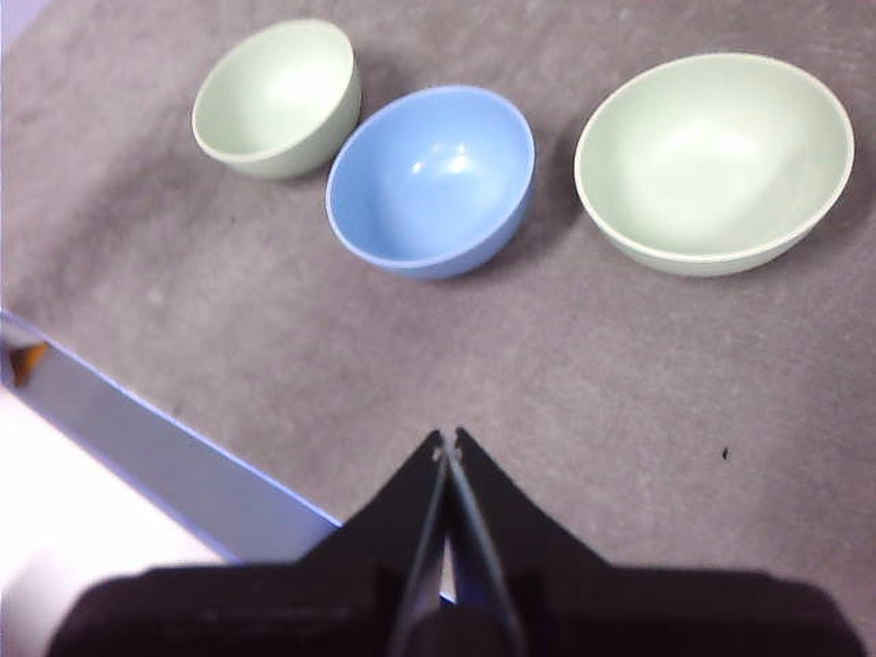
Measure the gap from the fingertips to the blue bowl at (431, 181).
Roughly 337 mm.

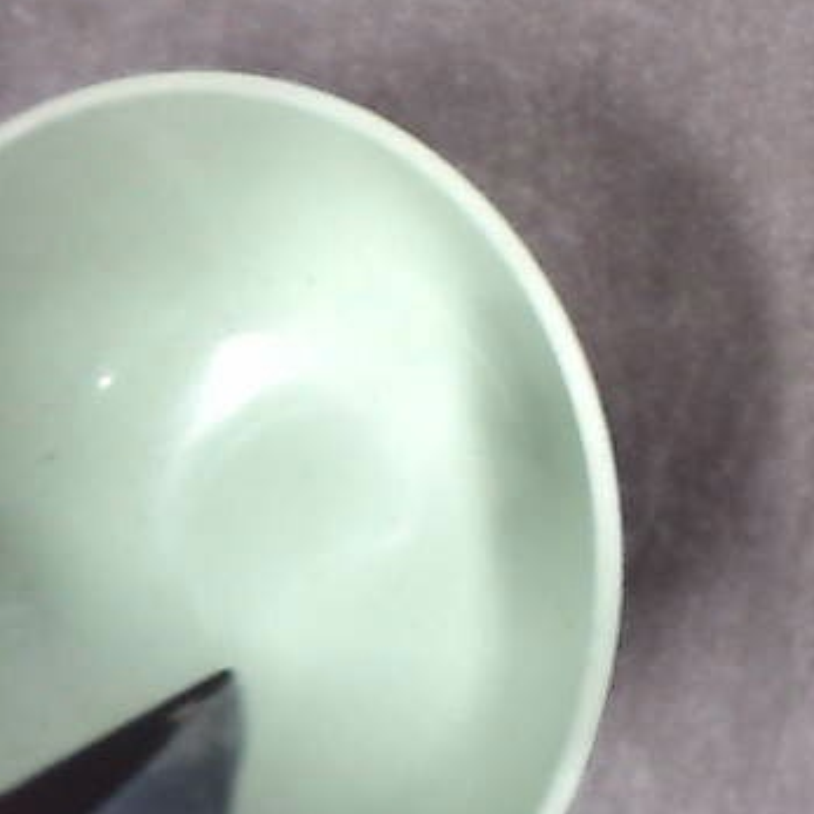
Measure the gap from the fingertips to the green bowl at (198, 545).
Roughly 102 mm.

